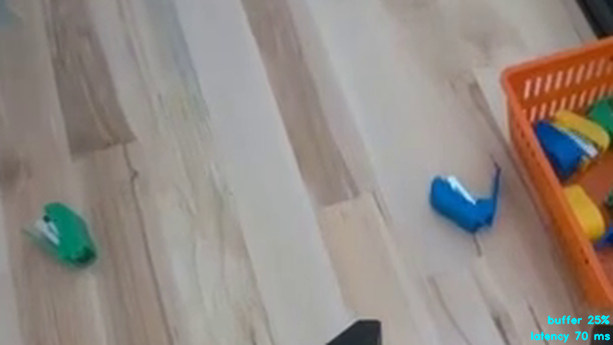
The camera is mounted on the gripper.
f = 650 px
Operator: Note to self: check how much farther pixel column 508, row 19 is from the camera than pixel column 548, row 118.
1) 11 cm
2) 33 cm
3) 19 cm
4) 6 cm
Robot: 4) 6 cm
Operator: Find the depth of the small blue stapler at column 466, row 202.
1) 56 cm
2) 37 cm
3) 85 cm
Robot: 2) 37 cm
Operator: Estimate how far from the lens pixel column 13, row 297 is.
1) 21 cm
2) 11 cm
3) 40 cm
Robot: 3) 40 cm
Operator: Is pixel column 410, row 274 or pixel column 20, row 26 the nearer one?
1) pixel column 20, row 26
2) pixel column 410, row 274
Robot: 2) pixel column 410, row 274
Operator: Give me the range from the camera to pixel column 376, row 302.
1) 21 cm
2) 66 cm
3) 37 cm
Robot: 3) 37 cm
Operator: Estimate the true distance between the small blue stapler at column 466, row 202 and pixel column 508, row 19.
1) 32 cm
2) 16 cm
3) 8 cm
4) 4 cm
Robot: 2) 16 cm
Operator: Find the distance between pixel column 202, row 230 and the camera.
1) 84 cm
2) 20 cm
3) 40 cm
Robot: 3) 40 cm
